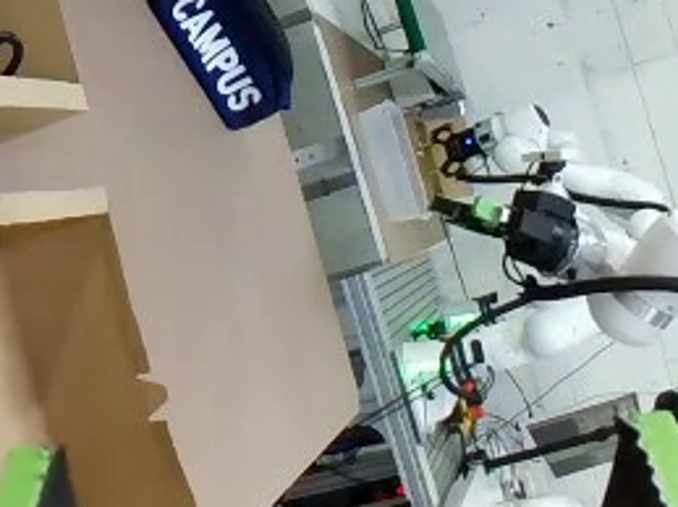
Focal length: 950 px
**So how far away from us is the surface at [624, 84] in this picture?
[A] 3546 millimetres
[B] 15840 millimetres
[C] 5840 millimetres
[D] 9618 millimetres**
A

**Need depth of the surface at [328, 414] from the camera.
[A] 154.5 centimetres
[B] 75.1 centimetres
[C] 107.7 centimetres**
C

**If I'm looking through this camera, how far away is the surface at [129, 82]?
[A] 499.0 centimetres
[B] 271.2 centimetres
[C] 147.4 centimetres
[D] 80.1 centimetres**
D

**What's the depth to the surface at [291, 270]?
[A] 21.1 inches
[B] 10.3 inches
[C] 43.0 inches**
C

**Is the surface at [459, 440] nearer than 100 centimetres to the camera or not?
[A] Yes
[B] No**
B

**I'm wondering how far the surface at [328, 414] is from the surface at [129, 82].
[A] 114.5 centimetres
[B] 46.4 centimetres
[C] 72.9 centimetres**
B

